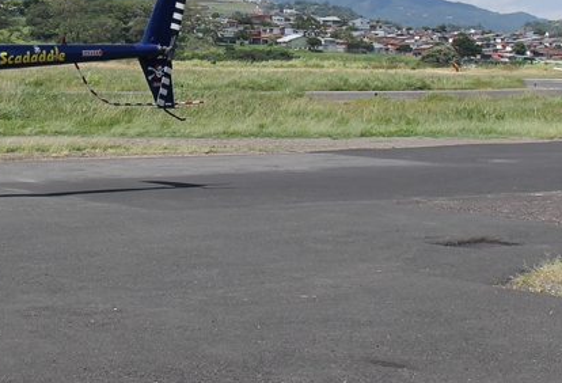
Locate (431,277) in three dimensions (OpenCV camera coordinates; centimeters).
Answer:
(158, 91, 1132)

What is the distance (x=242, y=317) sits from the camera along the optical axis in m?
9.05

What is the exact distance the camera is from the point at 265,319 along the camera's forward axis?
899 centimetres

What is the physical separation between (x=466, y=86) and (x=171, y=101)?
51.4 metres

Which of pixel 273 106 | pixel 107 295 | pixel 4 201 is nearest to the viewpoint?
pixel 107 295

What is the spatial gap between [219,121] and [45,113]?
589 centimetres

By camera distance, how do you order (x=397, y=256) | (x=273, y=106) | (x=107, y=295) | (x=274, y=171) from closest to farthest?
(x=107, y=295), (x=397, y=256), (x=274, y=171), (x=273, y=106)

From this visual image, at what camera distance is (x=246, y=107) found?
36329mm

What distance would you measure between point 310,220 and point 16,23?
126 ft

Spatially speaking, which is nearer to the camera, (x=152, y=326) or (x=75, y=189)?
(x=152, y=326)

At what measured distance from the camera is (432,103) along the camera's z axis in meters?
43.1

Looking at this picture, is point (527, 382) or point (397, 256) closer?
point (527, 382)

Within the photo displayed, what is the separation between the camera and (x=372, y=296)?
33.3 ft

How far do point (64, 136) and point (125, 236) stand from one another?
57.8 ft

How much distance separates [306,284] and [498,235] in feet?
15.8

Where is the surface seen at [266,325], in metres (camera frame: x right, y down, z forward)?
(-0.14, 1.12, 8.79)

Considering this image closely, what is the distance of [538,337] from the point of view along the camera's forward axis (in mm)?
8777

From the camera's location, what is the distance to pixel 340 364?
7.68 metres

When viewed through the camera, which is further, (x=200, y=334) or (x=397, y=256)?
(x=397, y=256)

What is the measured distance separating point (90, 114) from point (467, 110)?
52.7 feet

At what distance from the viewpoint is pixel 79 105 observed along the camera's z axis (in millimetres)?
34098

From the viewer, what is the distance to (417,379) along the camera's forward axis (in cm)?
739

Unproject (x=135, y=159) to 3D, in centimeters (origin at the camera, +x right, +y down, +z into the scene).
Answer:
(-343, -74, 2365)
